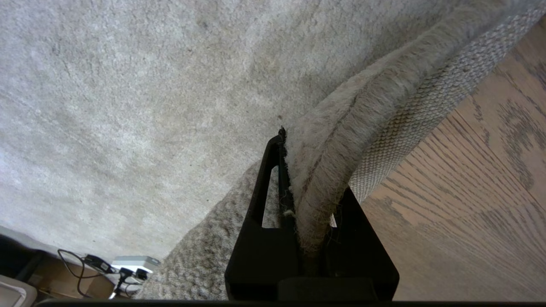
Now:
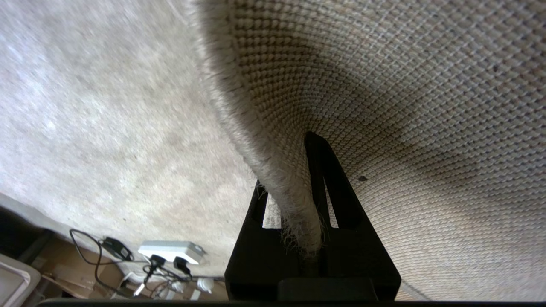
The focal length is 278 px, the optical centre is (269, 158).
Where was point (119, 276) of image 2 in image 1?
[109, 285]
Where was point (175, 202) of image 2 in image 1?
[121, 229]
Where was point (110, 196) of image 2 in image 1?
[76, 225]
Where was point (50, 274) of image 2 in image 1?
[45, 289]
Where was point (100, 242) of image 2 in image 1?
[83, 259]
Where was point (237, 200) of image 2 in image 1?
[159, 227]
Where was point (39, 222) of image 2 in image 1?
[31, 245]
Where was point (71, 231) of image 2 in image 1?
[59, 251]
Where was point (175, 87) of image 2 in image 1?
[85, 167]
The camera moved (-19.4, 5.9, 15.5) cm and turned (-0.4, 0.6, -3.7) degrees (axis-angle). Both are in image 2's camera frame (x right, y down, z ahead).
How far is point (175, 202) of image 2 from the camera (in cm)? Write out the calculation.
Same point in image 1: (121, 229)
Lens distortion: small
With the camera's turn undone = (121, 229) rotated by (0.4, -0.6, 3.7) degrees = (113, 218)
Parallax in x = 113 - 175 = -62 px
Pixels from centre = 113 - 269 = -156 px
Depth = (focal length * move right - pixels from centre * move ahead) / parallax = (278 * (-19.4) - (-156) * 15.5) / (-62) = (-5393.2 - (-2418)) / (-62) = -2975.2 / (-62) = 48.0 cm
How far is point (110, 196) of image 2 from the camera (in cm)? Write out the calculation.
Same point in image 1: (76, 225)
Lens distortion: small
With the camera's turn undone = (76, 225) rotated by (0.4, -0.6, 3.7) degrees = (68, 211)
Parallax in x = 68 - 110 = -42 px
Pixels from centre = 68 - 269 = -201 px
Depth = (focal length * move right - pixels from centre * move ahead) / parallax = (278 * (-19.4) - (-201) * 15.5) / (-42) = (-5393.2 - (-3115.5)) / (-42) = -2277.7 / (-42) = 54.2 cm
